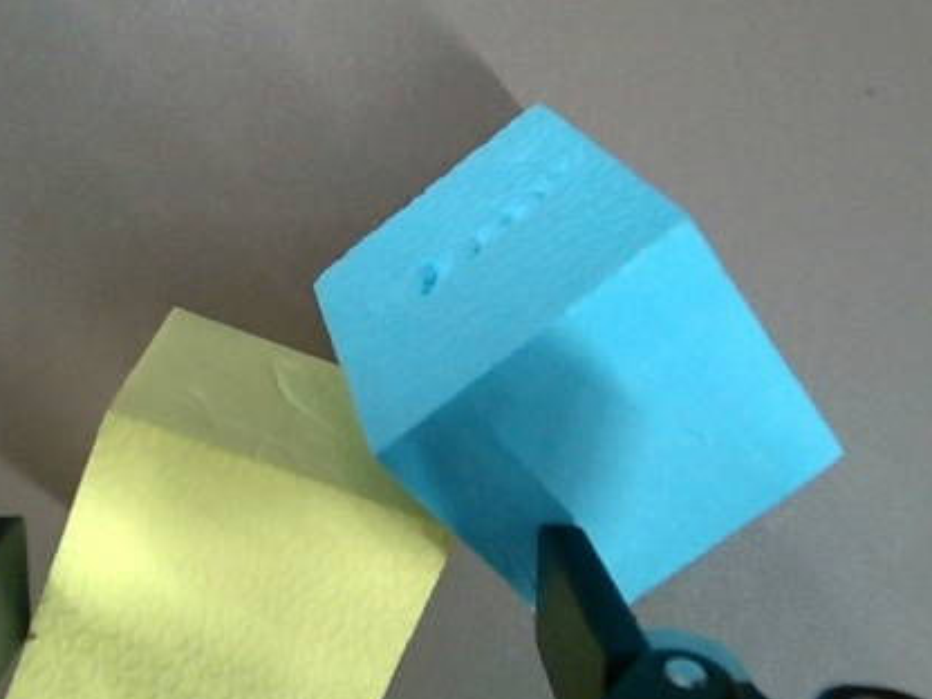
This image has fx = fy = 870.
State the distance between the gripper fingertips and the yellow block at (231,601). 0.9 in
